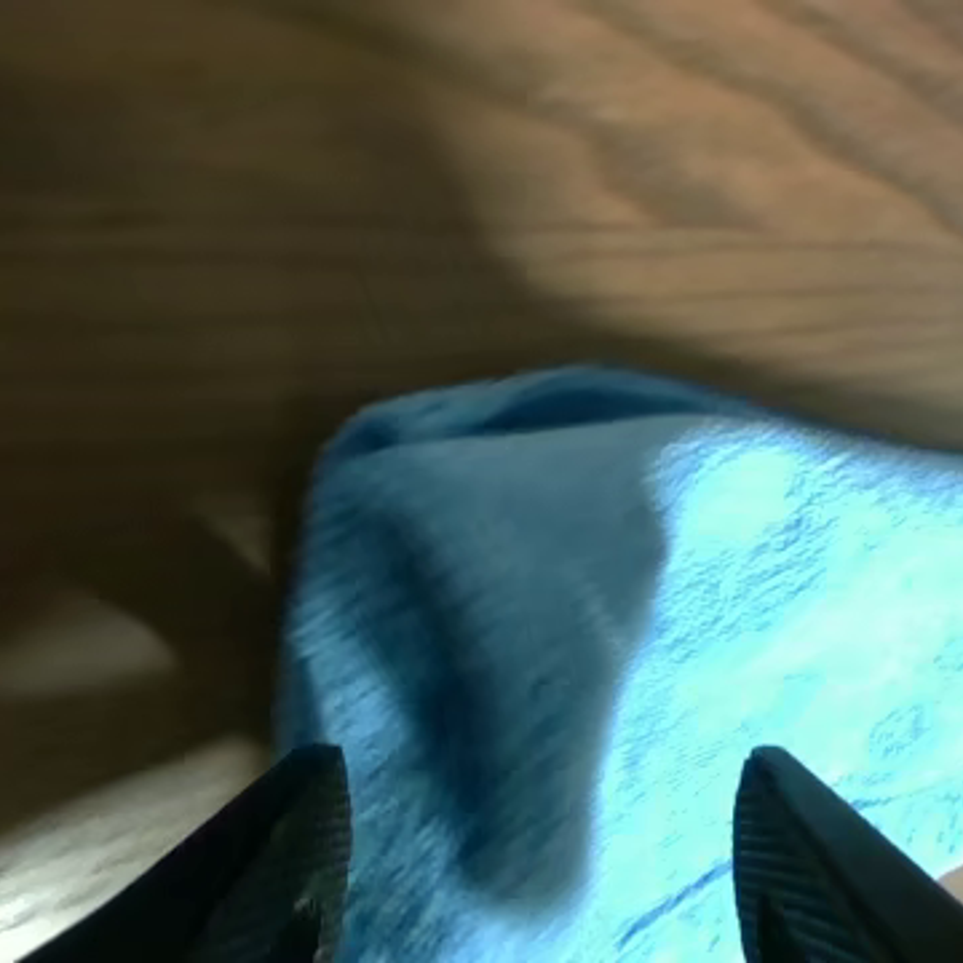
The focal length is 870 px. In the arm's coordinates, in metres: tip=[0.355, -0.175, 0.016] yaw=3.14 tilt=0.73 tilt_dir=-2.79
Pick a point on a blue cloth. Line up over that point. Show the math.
Blue cloth: pixel (643, 579)
Spot straight below the gripper: (485, 763)
Offset right in the image ≈ 0.024 m
Offset up in the image ≈ 0.018 m
Image right, in the arm's axes = (cos(yaw), sin(yaw)) = (cos(3.14), sin(3.14)) = (-1.000, 0.002)
Image up, in the arm's axes = (-sin(yaw), cos(yaw)) = (-0.002, -1.000)
Move = offset right × image right + offset up × image up = 0.024 × (-1.000, 0.002) + 0.018 × (-0.002, -1.000) = (-0.024, -0.018) m
Goal = tip + move = (0.355, -0.175) + (-0.024, -0.018) = (0.331, -0.193) m
Length of the move = √((-0.024)² + (-0.018)²) = 0.030 m
Lined up before moving (within 0.02 m)? 0.030 ≥ 0.02, so no
